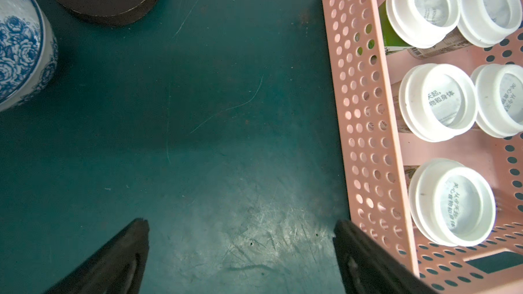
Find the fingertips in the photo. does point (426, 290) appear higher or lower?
lower
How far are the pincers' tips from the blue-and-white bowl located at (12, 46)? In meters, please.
0.201 m
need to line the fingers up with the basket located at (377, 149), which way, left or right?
right
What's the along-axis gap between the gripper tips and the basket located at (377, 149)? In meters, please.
0.090 m
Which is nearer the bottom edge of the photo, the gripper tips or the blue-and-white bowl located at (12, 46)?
the gripper tips
